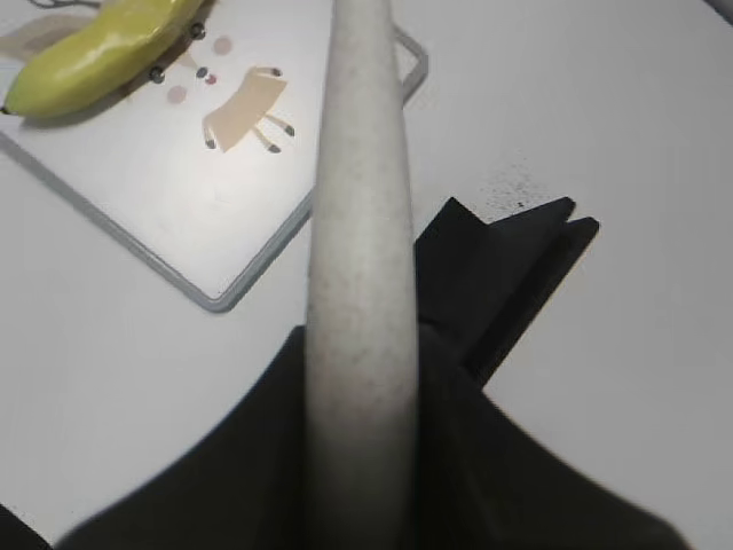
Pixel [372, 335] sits 9.1 centimeters from the camera.
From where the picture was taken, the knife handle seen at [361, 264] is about 9.4 centimeters away.
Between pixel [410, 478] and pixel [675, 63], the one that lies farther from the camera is pixel [675, 63].
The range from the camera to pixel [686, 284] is 39.7 centimeters.
